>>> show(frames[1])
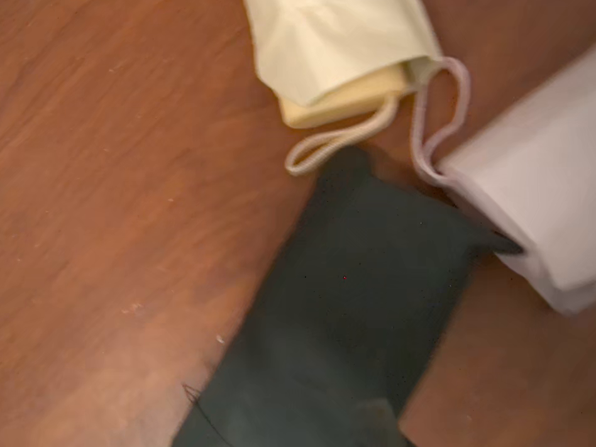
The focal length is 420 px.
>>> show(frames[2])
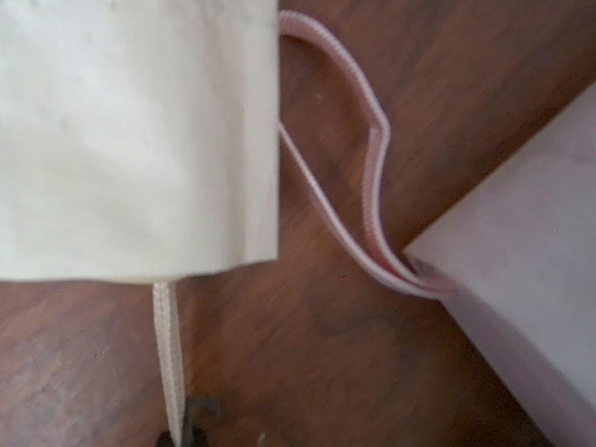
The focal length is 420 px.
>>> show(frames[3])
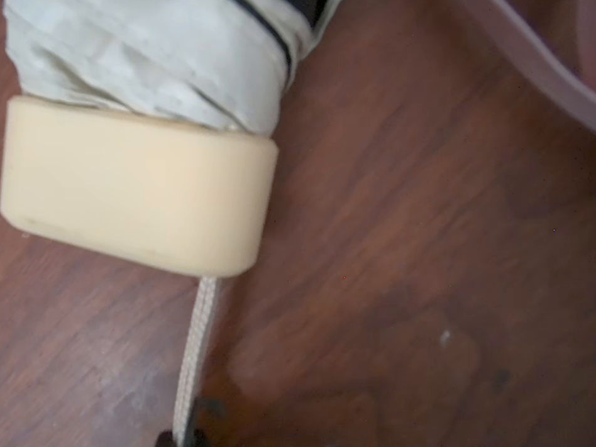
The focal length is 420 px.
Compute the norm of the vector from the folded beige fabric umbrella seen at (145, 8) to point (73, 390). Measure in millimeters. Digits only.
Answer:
83
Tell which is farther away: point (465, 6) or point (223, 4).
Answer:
point (465, 6)
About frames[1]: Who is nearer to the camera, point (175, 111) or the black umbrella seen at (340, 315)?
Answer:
black umbrella seen at (340, 315)
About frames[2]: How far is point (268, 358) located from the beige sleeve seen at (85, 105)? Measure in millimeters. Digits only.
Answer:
64
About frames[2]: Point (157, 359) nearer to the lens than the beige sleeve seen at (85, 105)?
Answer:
No
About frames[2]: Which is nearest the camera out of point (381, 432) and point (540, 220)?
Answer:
point (540, 220)
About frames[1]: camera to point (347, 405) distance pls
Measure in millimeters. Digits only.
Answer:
174
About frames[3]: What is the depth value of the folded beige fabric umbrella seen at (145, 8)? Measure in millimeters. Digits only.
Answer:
64
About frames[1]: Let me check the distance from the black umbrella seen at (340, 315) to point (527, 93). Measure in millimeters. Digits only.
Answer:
129
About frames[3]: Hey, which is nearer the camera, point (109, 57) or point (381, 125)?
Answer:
point (109, 57)
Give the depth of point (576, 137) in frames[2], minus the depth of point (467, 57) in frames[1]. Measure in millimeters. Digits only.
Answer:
-138
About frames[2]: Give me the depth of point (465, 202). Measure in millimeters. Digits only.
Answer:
91
